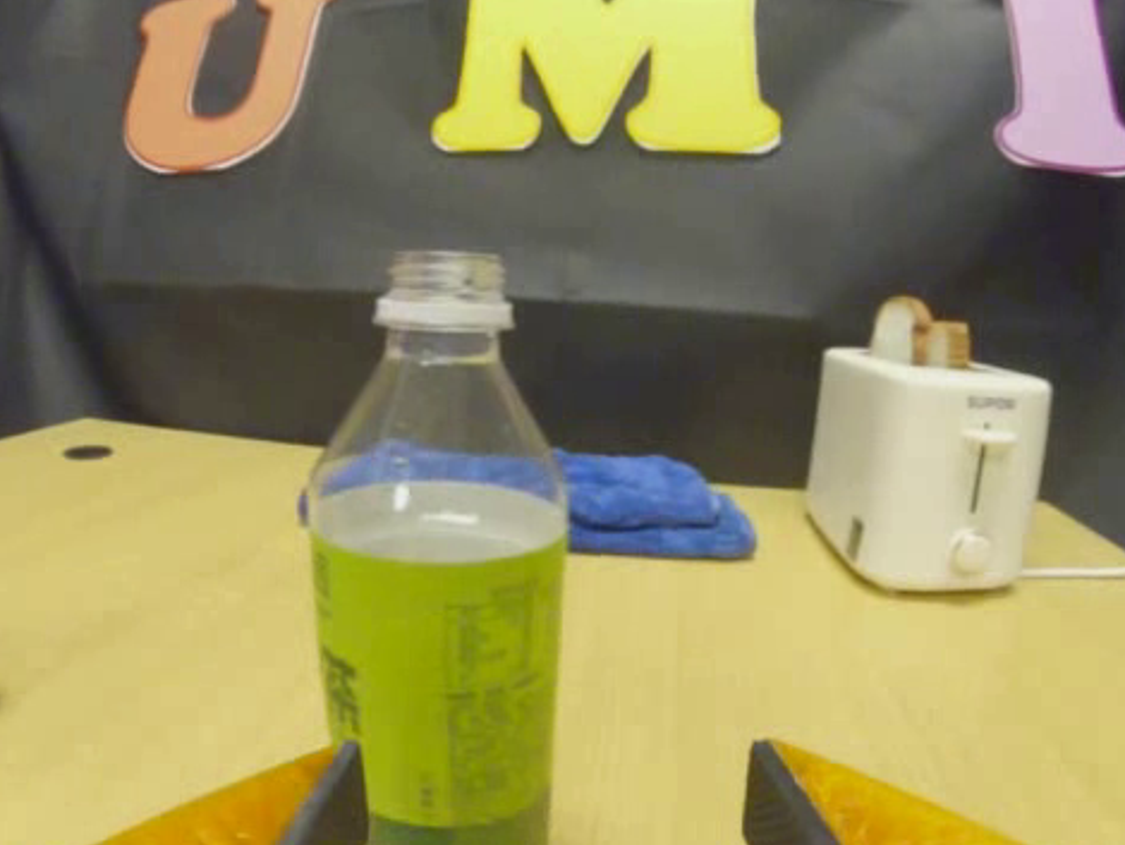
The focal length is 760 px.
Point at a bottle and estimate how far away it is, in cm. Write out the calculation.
Position in the image: (439, 479)
Opposite edges: (314, 593), (558, 593)
Span in the image = 558 - 314 = 244 px
True span ≈ 5.5 cm
Depth = focal length · true span / span in the image = 760 · 5.5 / 244 = 17.1 cm
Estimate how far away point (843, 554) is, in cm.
50.3
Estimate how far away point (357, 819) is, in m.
0.128
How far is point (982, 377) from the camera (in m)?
0.441
